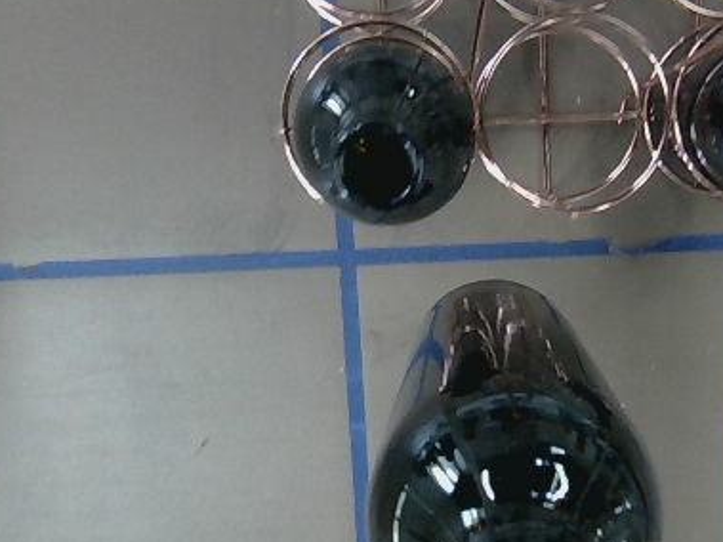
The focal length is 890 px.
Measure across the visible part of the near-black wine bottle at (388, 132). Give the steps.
Actual size: about 7.0 cm
Endpoints: (302, 89), (466, 171)
Size in the image = sqrt((466 - 302)^2 + (171 - 89)^2) = 183 px
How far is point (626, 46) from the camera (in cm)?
49.2
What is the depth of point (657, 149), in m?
0.434
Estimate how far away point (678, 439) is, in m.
0.549
